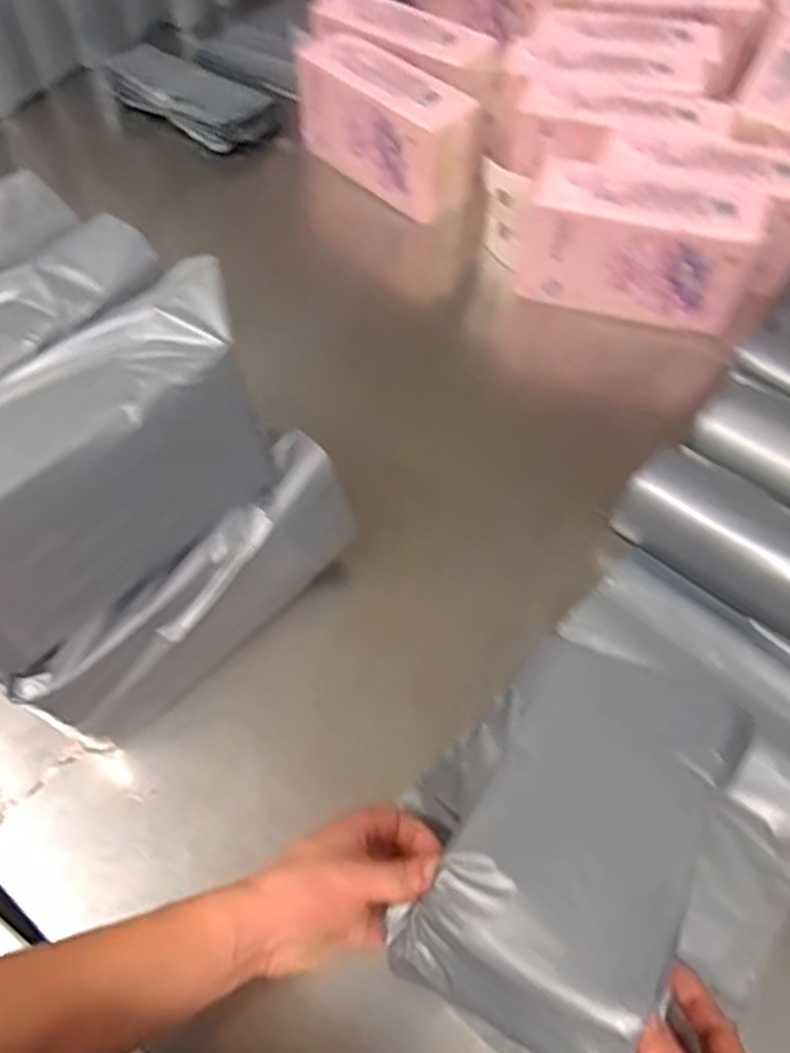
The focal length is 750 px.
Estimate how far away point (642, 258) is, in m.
0.801
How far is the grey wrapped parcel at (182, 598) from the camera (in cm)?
58.9
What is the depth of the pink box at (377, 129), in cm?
96.5
